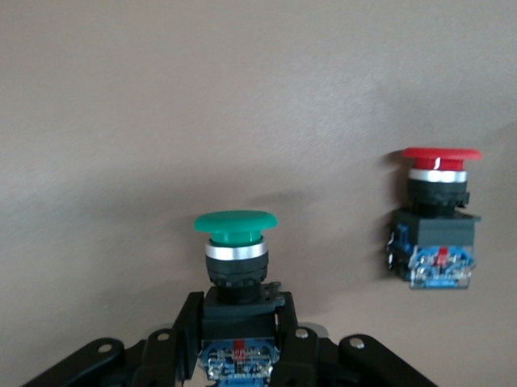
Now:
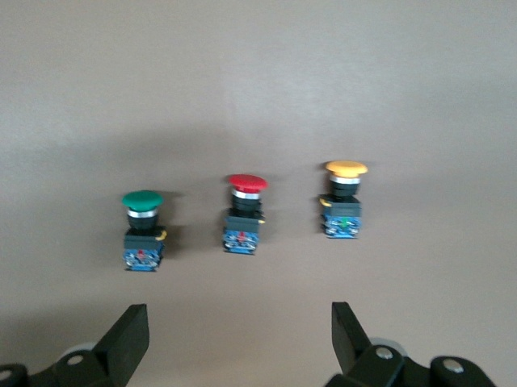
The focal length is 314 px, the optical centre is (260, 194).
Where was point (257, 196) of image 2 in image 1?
[463, 175]
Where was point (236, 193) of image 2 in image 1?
[421, 174]
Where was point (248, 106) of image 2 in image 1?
[413, 30]
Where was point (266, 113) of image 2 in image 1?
[445, 37]
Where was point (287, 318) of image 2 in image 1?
out of view
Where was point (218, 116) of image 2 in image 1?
[365, 52]
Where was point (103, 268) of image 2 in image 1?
hidden
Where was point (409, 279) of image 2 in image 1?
out of view
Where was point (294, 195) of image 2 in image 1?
[498, 175]
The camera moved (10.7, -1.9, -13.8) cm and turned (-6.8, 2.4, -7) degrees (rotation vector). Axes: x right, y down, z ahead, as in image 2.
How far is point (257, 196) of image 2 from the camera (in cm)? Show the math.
Match in image 1: (463, 175)
Lens distortion: small
Corrected for the turn = (463, 175) rotated by (6.8, -2.4, 7) degrees = (450, 162)
Parallax in x = 450 − 257 = 193 px
Pixels from centre = 450 − 260 = 190 px
Depth = (focal length × move right − pixels from centre × move ahead) ÷ parallax = (314 × 10.7 − 190 × (-13.8)) ÷ 193 = (3359.8 − (-2622)) ÷ 193 = 5981.8 ÷ 193 = 31.0 cm
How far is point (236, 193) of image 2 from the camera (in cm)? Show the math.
Match in image 1: (421, 174)
Lens distortion: small
Corrected for the turn = (421, 174) rotated by (6.8, -2.4, 7) degrees = (410, 156)
Parallax in x = 410 − 236 = 174 px
Pixels from centre = 410 − 260 = 150 px
Depth = (focal length × move right − pixels from centre × move ahead) ÷ parallax = (314 × 10.7 − 150 × (-13.8)) ÷ 174 = (3359.8 − (-2070)) ÷ 174 = 5429.8 ÷ 174 = 31.2 cm
